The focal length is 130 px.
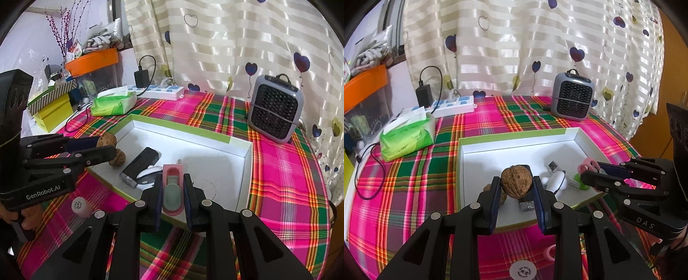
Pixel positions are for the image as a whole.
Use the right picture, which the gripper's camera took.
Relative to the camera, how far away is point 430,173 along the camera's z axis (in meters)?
0.18

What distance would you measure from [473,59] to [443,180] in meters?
0.35

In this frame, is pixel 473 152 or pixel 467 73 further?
pixel 467 73

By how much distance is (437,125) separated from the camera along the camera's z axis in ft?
0.98

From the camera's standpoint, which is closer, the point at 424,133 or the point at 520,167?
the point at 520,167

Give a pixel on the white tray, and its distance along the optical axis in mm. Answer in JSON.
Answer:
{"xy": [578, 136], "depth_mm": 265}

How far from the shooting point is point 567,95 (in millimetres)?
314

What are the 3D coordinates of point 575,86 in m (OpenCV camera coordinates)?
(0.156, -0.156, 0.296)

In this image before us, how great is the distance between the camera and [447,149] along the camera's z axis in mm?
230

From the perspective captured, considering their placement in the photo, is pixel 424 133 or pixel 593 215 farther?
pixel 424 133

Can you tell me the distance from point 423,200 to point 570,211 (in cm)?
19.0

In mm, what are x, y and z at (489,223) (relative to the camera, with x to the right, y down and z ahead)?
(-16, 45, 67)

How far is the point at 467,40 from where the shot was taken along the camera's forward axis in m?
0.27

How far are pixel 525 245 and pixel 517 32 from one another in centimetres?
52.4

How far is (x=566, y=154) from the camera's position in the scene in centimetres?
24.5

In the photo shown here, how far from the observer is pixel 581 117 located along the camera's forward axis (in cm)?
34.2

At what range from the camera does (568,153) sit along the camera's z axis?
0.811ft

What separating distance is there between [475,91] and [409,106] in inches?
10.85
